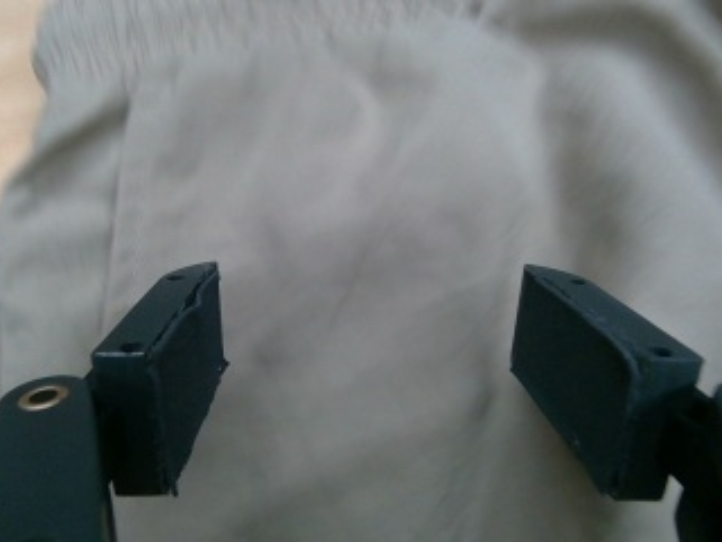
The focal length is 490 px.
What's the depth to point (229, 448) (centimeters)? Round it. 9 centimetres
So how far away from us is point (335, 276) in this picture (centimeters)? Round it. 11 centimetres
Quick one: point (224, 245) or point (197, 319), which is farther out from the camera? point (224, 245)
